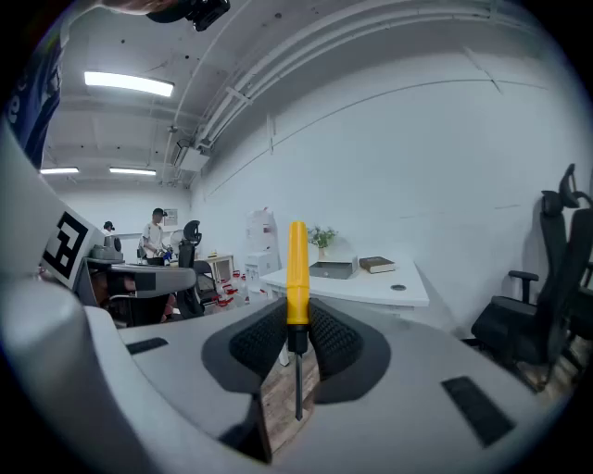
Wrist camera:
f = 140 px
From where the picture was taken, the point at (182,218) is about 164.6 inches away.
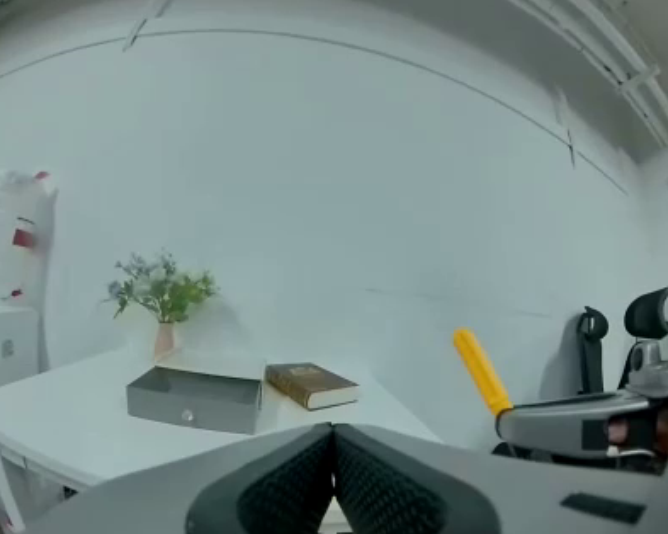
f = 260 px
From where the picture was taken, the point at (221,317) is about 31.5 inches away.
